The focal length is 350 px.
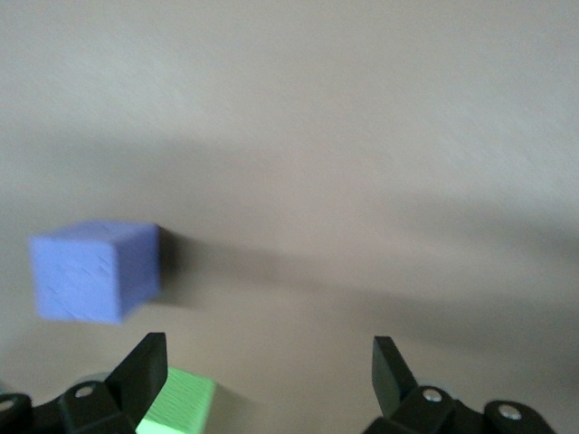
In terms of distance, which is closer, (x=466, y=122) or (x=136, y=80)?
(x=466, y=122)

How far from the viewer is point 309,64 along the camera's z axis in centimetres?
24.7

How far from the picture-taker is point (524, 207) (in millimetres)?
250

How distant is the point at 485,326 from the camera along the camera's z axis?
27.2cm

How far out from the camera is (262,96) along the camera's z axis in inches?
10.05

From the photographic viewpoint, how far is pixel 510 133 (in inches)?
9.49

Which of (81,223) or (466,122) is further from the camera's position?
(81,223)

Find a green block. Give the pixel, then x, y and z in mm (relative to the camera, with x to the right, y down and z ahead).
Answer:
(175,406), at (-92, 147, 276)

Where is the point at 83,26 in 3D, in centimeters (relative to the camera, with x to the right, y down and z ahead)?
(-15.6, -14.5, 25.9)

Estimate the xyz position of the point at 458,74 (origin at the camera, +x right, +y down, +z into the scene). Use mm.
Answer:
(113, -100, 237)

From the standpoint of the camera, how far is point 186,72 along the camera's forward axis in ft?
0.845

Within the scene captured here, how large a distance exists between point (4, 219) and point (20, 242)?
0.024m

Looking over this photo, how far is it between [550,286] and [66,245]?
347mm

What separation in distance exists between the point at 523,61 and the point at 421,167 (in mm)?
93

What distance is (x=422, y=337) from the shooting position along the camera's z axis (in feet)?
0.917

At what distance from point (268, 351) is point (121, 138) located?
0.211 meters

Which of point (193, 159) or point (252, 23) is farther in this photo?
point (193, 159)

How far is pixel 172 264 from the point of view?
29.2 cm

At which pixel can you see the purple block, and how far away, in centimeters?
[95, 270], 23.5 centimeters
